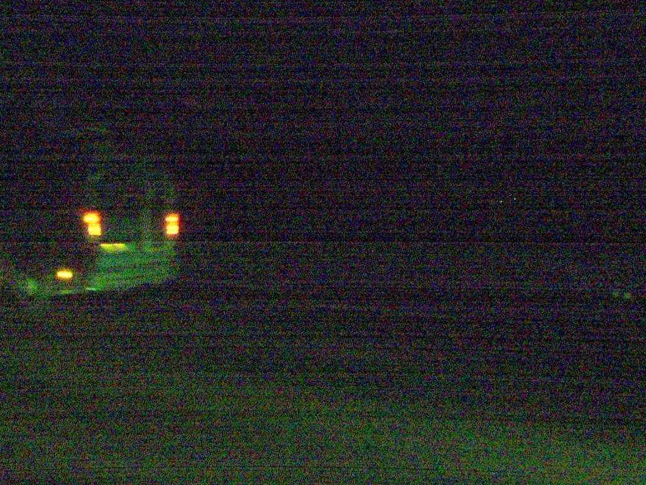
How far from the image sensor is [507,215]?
60.6 feet

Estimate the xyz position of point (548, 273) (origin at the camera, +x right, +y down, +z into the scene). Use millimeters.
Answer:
(4500, 568, 13358)

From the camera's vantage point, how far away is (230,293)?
1176 centimetres

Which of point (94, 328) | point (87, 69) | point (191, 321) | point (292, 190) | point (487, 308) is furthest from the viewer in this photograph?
point (87, 69)

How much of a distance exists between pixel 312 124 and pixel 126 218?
46.6 ft

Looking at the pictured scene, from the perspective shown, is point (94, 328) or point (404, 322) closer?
point (94, 328)

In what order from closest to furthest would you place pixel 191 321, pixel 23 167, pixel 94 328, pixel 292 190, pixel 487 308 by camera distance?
pixel 94 328, pixel 191 321, pixel 23 167, pixel 487 308, pixel 292 190

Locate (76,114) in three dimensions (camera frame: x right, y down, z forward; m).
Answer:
(-10.98, -5.45, 26.33)

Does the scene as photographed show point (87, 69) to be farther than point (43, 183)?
Yes

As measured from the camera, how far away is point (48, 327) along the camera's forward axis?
309 inches

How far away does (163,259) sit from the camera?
27.3 ft

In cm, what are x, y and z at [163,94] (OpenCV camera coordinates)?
(-762, -677, 2878)

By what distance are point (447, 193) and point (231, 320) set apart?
1141 centimetres

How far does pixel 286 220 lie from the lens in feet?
64.2

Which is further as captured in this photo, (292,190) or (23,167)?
(292,190)

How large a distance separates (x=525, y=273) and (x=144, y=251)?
819 cm

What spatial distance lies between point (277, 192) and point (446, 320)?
12.7 m

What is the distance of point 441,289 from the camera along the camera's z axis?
12.8 metres

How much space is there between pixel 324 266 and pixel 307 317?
6187mm

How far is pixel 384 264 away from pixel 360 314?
16.4 ft

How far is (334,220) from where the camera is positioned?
19.2 metres

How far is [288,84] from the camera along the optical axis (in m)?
22.7

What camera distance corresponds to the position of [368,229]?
20474mm
